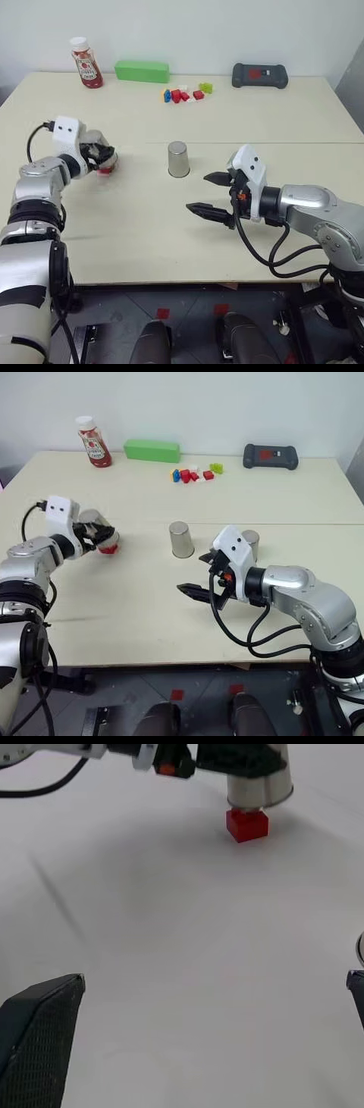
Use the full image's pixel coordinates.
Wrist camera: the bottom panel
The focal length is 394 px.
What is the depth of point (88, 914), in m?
0.33
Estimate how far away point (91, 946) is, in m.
0.30
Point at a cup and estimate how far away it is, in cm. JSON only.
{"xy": [262, 790], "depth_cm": 34.4}
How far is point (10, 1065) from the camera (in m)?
0.06
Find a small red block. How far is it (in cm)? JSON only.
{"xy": [247, 823], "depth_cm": 36.0}
